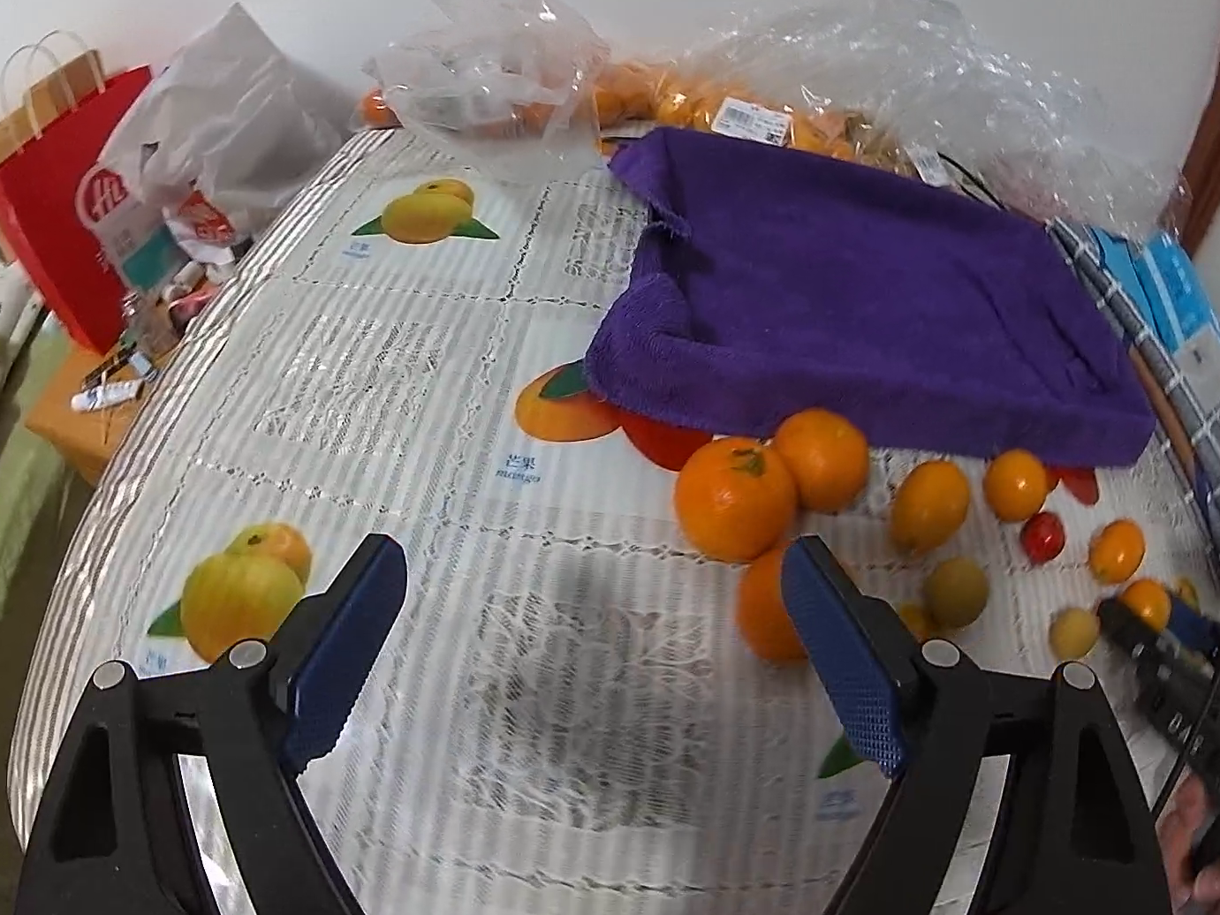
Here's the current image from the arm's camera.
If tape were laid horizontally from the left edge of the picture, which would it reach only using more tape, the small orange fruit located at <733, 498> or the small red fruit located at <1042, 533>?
the small red fruit
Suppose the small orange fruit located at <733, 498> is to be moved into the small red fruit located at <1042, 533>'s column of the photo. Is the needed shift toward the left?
no
